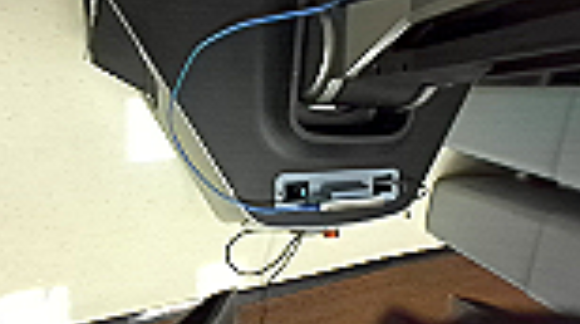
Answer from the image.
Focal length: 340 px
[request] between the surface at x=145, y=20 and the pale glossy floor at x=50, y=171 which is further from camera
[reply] The pale glossy floor at x=50, y=171
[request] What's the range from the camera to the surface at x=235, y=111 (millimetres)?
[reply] 429mm
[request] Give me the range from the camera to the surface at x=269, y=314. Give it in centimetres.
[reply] 95.6cm
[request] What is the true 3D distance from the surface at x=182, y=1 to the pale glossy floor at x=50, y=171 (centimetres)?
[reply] 49.0cm
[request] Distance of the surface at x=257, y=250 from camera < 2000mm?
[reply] Yes
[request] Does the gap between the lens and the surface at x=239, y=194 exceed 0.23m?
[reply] Yes
